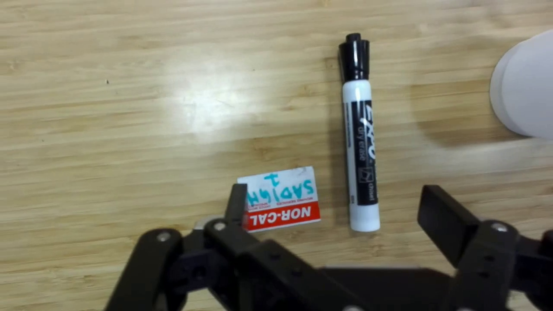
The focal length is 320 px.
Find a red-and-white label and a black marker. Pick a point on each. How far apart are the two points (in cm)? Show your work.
Red-and-white label: at (283, 200), depth: about 20.7 cm
Black marker: at (361, 138), depth: about 19.0 cm
Difference across the image: about 6.1 cm
Depth difference = 20.7 - 19.0 = 1.7 cm
Distance = sqrt(difference across the image^2 + depth difference^2) = sqrt(6.1^2 + 1.7^2) = 6.3 cm
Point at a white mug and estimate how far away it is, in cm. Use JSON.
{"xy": [528, 87], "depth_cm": 17.8}
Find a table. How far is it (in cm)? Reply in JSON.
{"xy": [108, 142], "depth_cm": 19.7}
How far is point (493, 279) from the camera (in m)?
0.082
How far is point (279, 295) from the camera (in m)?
0.082
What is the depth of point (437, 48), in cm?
20.0
